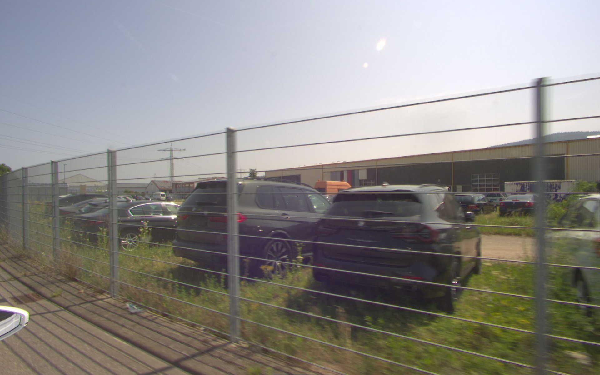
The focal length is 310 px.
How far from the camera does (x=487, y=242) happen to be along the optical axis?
11.0 m

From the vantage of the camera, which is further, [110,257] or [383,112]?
[110,257]

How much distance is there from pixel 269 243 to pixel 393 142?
11.5 feet

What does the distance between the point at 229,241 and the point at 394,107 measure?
3520 millimetres

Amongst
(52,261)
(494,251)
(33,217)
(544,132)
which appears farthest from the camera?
(494,251)

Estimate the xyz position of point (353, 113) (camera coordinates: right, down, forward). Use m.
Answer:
(0.42, -0.61, 2.42)

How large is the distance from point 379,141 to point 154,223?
9.80ft

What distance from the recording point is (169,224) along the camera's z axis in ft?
11.8

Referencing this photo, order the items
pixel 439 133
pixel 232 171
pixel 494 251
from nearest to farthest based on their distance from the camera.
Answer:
1. pixel 439 133
2. pixel 232 171
3. pixel 494 251

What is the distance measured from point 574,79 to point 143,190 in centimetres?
420

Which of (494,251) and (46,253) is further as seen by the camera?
(494,251)

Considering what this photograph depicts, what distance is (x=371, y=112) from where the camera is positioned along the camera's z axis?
228 cm

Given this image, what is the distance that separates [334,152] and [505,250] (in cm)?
979

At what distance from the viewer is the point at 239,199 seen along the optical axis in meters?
2.95

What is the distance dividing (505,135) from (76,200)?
6126 millimetres

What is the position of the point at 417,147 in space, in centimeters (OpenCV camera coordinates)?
(81, -30, 212)

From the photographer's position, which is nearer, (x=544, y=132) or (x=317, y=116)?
(x=544, y=132)

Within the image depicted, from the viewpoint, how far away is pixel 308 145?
257 cm

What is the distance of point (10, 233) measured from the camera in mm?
8593

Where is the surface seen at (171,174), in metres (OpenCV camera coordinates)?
(-1.49, -0.21, 3.54)

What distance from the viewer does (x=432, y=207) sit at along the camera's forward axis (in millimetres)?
2097

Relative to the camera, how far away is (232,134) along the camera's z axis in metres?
3.05

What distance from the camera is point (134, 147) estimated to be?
13.4 feet
